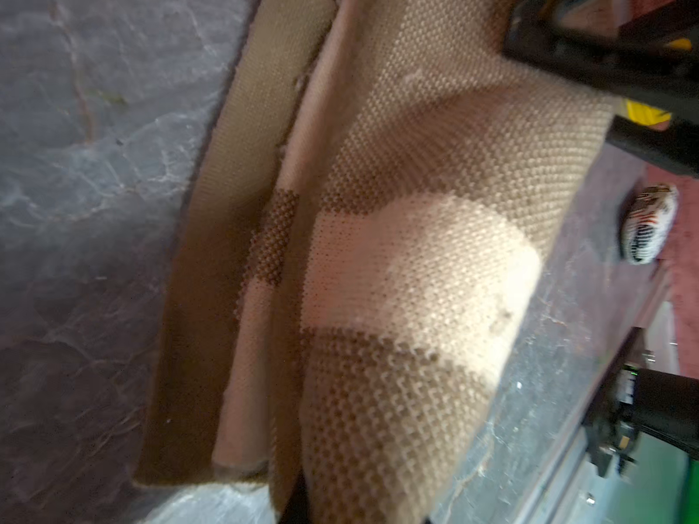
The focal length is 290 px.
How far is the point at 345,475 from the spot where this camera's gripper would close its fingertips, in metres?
0.03

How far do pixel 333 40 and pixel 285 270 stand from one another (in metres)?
0.09

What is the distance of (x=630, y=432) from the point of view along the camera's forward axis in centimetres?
31.4

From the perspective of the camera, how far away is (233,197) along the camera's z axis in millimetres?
109

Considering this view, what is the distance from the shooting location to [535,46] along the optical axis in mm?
88

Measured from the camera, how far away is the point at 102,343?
9.1cm

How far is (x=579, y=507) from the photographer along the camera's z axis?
0.29m

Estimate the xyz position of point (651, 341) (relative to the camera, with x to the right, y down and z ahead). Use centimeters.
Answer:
(46.7, 11.5, 45.0)

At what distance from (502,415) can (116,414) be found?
232 mm

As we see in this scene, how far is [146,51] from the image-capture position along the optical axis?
3.85 inches

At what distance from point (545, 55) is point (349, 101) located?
0.205ft

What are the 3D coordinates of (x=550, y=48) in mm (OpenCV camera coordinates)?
(60, -60, 87)

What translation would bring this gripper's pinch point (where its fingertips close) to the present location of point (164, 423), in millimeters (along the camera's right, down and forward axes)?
(-62, 0, 2)

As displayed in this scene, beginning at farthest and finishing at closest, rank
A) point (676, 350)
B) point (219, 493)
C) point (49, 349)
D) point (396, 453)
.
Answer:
point (676, 350) > point (219, 493) > point (49, 349) > point (396, 453)

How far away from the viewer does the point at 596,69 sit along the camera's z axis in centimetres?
8.1

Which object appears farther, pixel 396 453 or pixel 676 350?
pixel 676 350

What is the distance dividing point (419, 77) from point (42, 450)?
155 millimetres

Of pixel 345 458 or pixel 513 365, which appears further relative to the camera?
pixel 513 365

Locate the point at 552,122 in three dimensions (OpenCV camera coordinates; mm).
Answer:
(57, -37, 82)

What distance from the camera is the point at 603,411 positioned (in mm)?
305

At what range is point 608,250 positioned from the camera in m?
0.35

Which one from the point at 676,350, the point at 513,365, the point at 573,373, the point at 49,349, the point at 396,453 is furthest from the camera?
the point at 676,350

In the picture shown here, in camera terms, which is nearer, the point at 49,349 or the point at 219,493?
the point at 49,349

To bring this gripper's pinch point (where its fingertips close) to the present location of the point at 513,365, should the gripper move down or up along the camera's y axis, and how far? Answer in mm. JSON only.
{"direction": "down", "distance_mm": 25}

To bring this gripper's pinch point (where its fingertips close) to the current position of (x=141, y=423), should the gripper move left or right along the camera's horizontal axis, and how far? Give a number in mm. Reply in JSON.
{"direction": "left", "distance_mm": 68}

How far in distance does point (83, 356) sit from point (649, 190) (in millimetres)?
601

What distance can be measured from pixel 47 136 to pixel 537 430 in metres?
0.34
